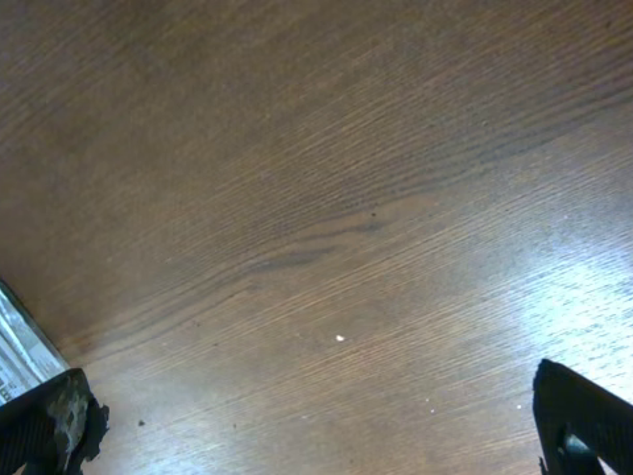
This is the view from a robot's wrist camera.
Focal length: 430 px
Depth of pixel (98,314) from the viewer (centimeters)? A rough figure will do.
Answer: around 32 centimeters
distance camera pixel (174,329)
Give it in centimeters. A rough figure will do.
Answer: around 31 centimeters
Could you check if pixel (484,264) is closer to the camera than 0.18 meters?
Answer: no
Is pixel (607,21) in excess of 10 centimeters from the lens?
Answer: yes
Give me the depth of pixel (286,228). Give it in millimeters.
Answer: around 286 millimeters
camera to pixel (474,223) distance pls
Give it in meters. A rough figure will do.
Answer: around 0.27 meters
